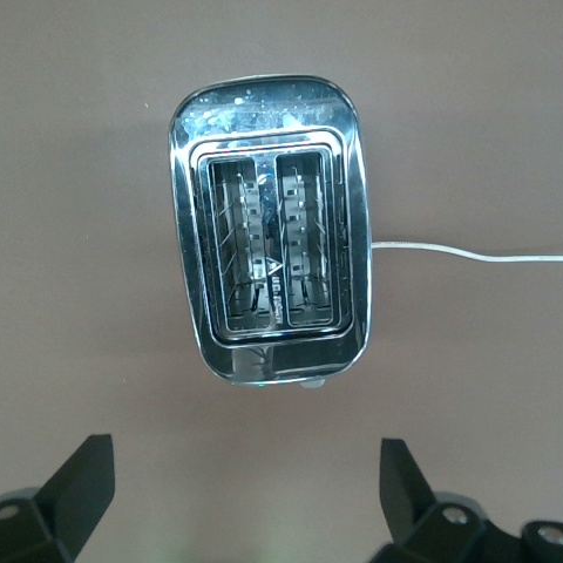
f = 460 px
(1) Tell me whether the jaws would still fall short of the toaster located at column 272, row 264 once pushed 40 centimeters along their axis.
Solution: No
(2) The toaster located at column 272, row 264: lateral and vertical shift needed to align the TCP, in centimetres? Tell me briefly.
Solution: Shift 0.6 centimeters right and 5.0 centimeters up.
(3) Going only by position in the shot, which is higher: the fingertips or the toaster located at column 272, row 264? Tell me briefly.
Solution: In the shot, the toaster located at column 272, row 264 appears higher than the fingertips.
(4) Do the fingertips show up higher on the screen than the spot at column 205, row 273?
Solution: No.
